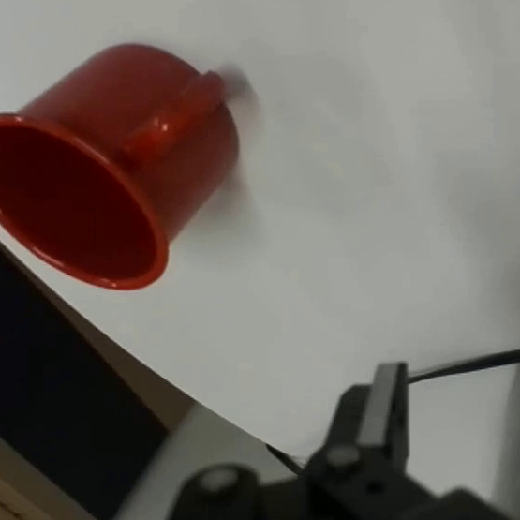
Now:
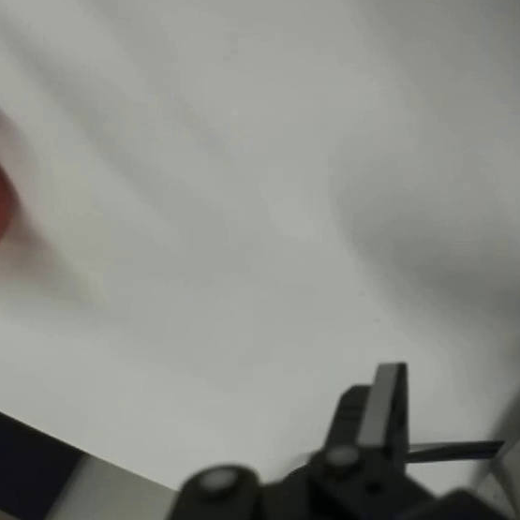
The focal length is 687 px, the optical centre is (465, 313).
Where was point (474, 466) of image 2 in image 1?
[513, 369]
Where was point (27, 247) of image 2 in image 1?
[233, 193]
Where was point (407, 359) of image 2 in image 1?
[474, 270]
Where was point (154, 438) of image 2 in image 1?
[263, 376]
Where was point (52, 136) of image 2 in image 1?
[278, 105]
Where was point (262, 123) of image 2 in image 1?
[411, 91]
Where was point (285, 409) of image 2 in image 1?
[377, 332]
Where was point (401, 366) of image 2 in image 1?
on the gripper
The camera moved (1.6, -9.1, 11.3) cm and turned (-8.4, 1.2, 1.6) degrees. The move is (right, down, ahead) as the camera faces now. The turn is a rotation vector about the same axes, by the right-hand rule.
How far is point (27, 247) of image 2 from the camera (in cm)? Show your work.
Same point in image 1: (233, 193)
Lens distortion: small
Without the rotation = (233, 193) rotated by (8.4, -1.2, -1.6) degrees = (203, 92)
Disparity in x = 203 - 27 = 176 px
Pixels from centre = 203 - 465 = -262 px
Depth = (focal length · move right - pixels from centre · move ahead) / disparity = (687 · 1.6 - (-262) · 11.3) / 176 = (1099.2 - (-2960.6)) / 176 = 4059.8 / 176 = 23.1 cm
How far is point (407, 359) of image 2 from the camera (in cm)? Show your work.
Same point in image 1: (474, 270)
Lens distortion: small
Without the rotation = (474, 270) rotated by (8.4, -1.2, -1.6) degrees = (457, 167)
Disparity in y = 167 - 359 = -192 px
Pixels from centre = 167 - 313 = -146 px
Depth = (focal length · move down - pixels from centre · move ahead) / disparity = (687 · (-9.1) - (-146) · 11.3) / (-192) = (-6251.7 - (-1649.8)) / (-192) = -4601.9 / (-192) = 24.0 cm
